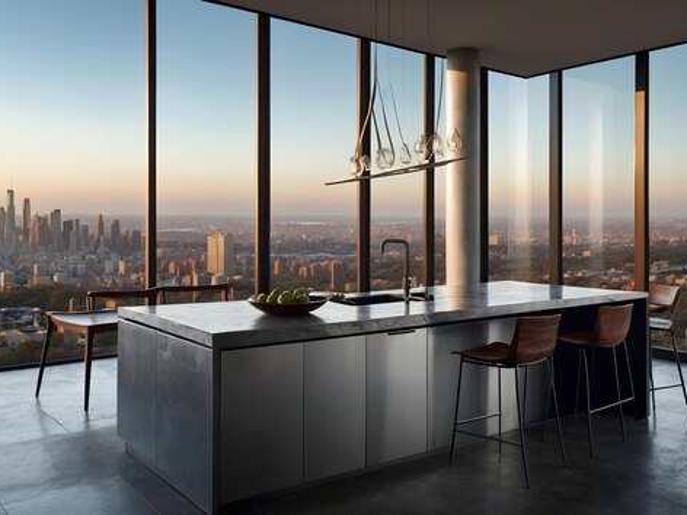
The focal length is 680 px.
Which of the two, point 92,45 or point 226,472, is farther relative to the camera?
point 92,45

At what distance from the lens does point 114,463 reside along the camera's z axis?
3.60 m

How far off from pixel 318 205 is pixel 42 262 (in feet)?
8.05

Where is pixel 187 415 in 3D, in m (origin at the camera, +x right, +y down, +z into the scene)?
(-0.71, 0.71, 3.10)

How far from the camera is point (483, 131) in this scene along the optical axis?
7659 millimetres

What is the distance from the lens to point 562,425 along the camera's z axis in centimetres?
445

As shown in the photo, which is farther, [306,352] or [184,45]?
[184,45]

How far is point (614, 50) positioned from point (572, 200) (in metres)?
1.63

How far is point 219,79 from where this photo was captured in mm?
6148

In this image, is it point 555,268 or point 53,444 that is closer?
point 53,444

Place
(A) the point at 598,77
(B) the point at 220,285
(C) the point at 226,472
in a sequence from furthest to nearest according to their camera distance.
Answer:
(A) the point at 598,77 > (B) the point at 220,285 > (C) the point at 226,472

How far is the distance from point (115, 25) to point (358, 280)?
3.21 m

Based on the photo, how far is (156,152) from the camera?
588 centimetres

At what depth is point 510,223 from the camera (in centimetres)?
784

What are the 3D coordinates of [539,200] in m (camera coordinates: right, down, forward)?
(2.21, -0.65, 7.69)

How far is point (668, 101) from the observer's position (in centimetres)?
660

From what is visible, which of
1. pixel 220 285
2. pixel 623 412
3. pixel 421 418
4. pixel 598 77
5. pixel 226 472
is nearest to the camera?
pixel 226 472

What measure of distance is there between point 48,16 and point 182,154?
1.53 m

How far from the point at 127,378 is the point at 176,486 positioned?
0.71 metres

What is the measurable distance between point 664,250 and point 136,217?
16.4ft

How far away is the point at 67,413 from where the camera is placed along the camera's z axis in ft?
14.7

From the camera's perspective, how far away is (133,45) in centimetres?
590

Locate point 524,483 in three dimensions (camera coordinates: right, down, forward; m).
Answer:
(0.90, 1.13, 3.40)
